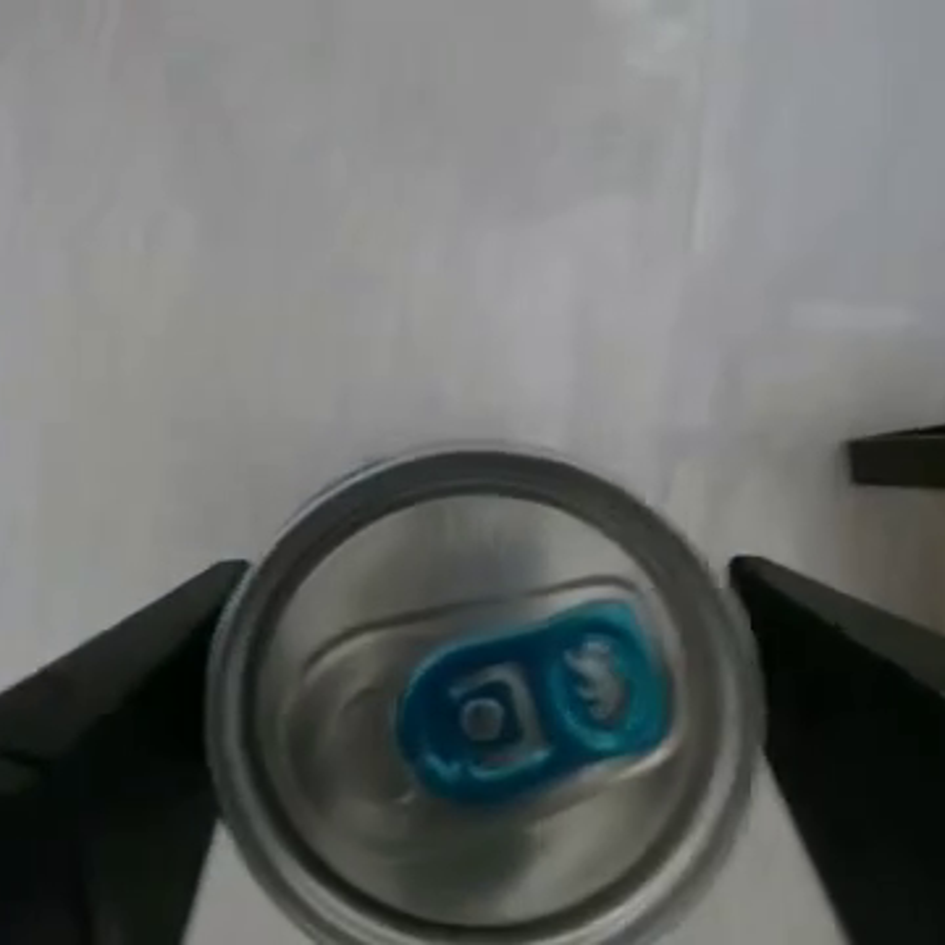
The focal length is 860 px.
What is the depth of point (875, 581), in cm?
21.0
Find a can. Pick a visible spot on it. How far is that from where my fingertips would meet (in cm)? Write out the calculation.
Where the fingertips would meet: at (492, 620), depth ≈ 10.9 cm
Can: at (481, 717), depth ≈ 7.9 cm
Forward = object depth - fingertip depth = 7.9 - 10.9 = -3.0 cm
Right of the fingertips ≈ -0.4 cm
Down from the fingertips ≈ 0.4 cm
Distance = sqrt(forward^2 + right^2 + down^2) = sqrt((-3.0)^2 + (-0.4)^2 + 0.4^2) = 3.1 cm
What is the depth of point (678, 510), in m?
0.212
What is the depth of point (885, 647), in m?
0.078
